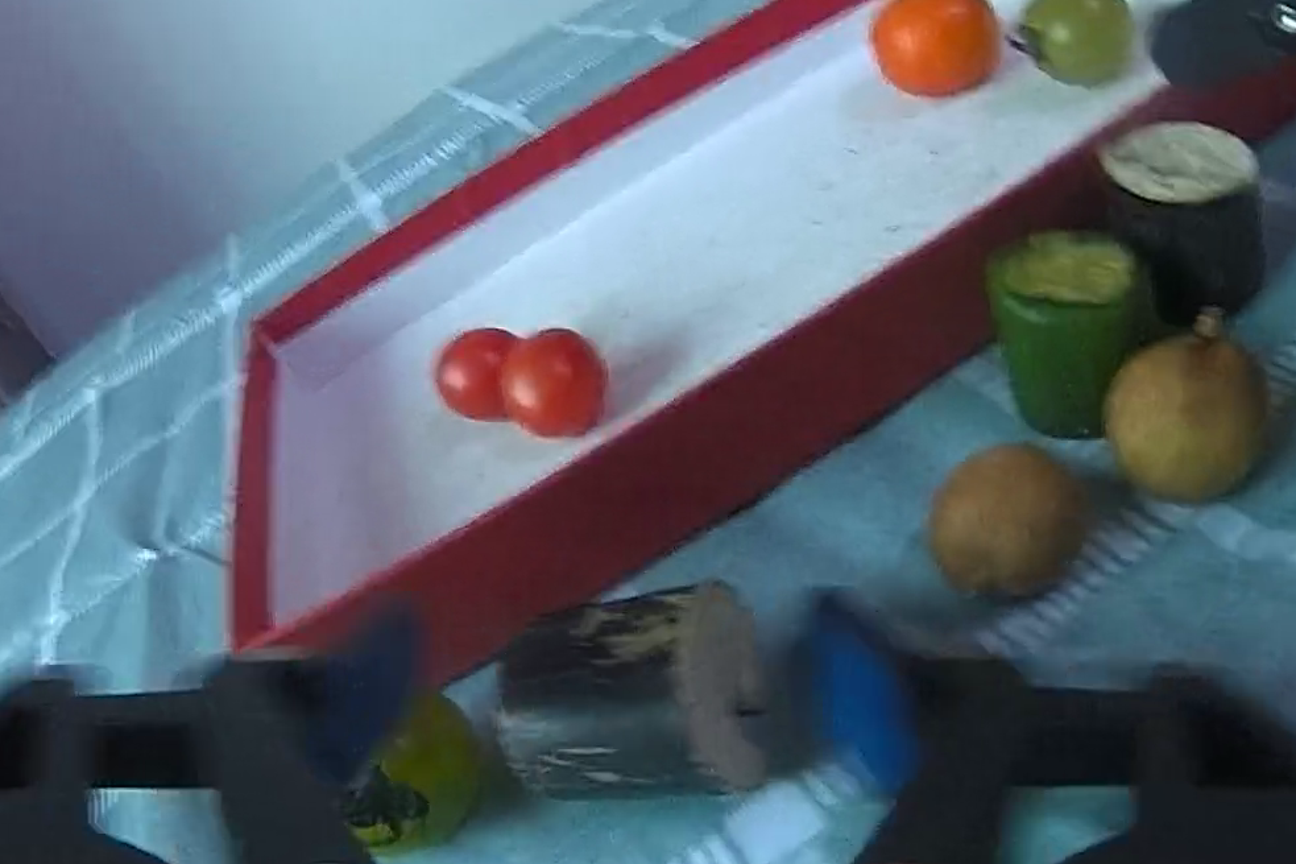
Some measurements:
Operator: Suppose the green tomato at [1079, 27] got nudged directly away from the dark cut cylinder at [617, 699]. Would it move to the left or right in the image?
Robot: right
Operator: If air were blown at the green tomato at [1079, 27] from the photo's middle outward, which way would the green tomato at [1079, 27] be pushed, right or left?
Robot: right
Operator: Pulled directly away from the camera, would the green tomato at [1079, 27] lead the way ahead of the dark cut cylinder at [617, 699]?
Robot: yes
